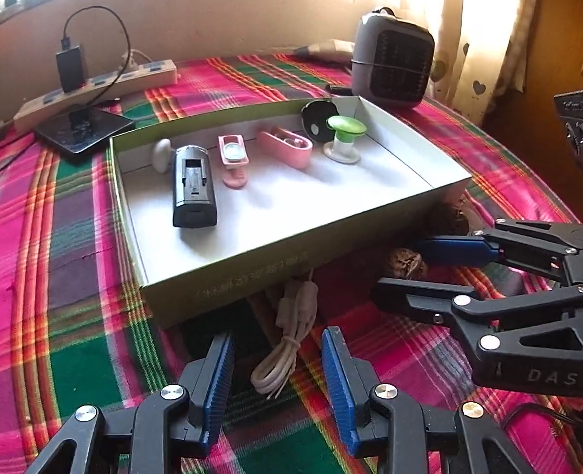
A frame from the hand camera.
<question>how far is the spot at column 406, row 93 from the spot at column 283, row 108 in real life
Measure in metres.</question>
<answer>0.22</answer>
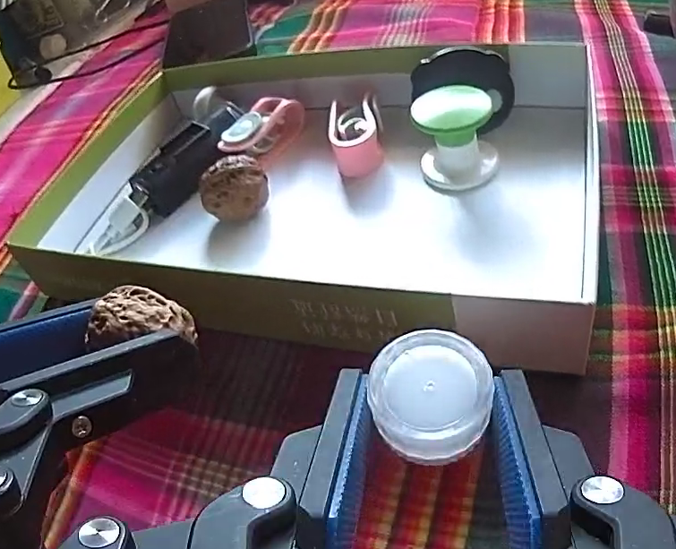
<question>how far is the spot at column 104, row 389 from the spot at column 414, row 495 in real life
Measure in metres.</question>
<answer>0.09</answer>
